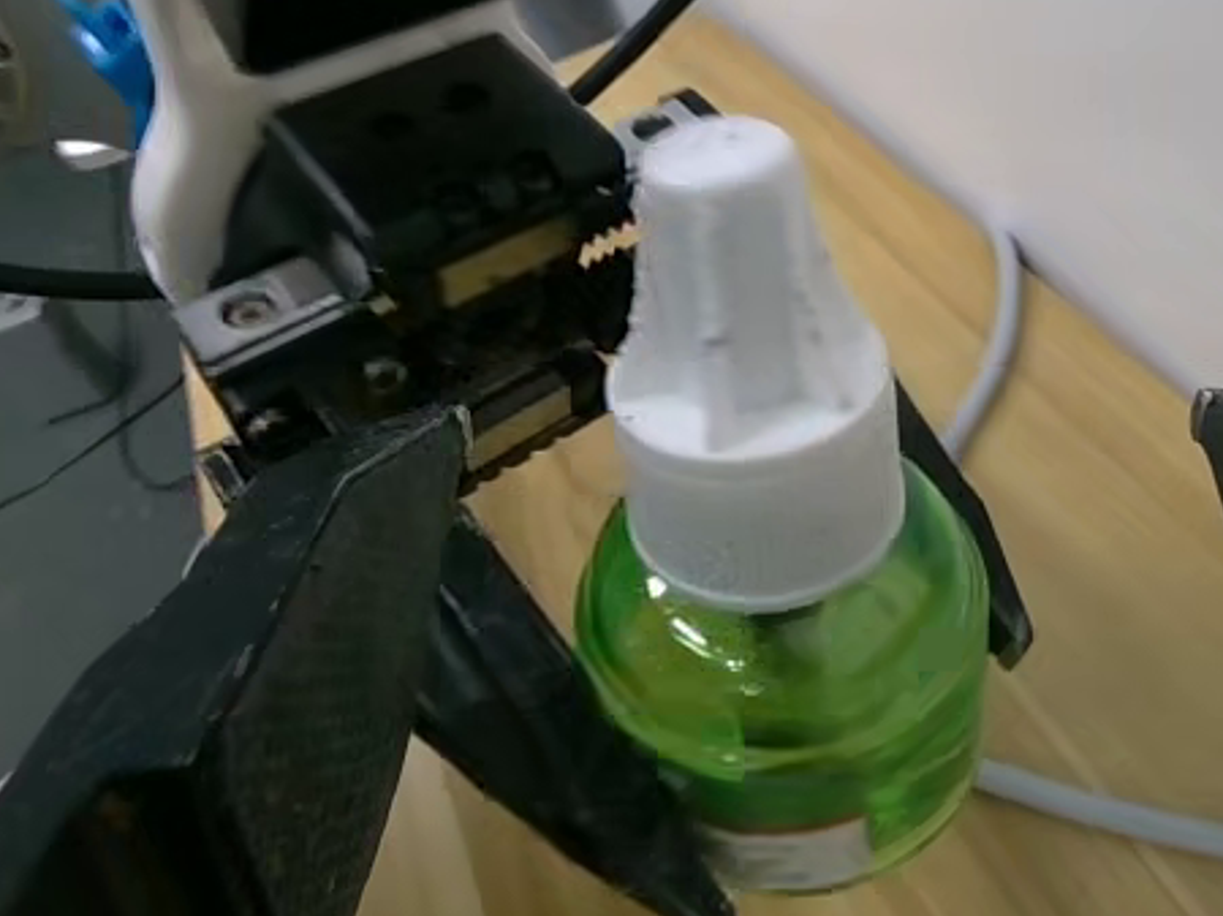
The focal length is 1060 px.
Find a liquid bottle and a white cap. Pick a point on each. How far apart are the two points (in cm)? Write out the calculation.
Liquid bottle: at (784, 588), depth ≈ 10.4 cm
White cap: at (754, 390), depth ≈ 9.5 cm
Gap across the image ≈ 2.0 cm
Depth gap = 10.4 − 9.5 = 0.9 cm
Total distance = √(gap across the image² + depth gap²) = √(2.0² + 0.9²) = 2.2 cm
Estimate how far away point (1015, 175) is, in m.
0.39
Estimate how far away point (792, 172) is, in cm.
8.9
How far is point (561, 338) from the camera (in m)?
0.15
